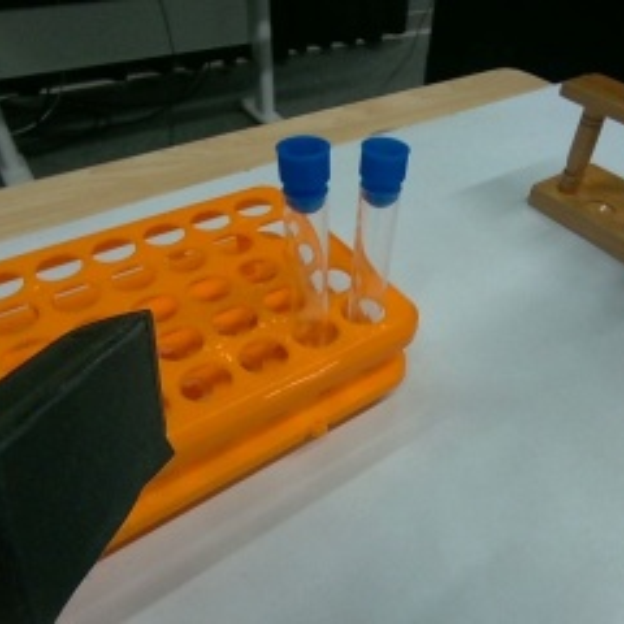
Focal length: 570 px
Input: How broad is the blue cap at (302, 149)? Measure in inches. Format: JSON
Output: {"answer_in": 0.6}
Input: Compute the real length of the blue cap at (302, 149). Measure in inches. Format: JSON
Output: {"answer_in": 0.9}
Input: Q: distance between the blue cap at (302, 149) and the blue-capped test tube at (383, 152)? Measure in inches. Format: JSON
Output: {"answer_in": 1.1}
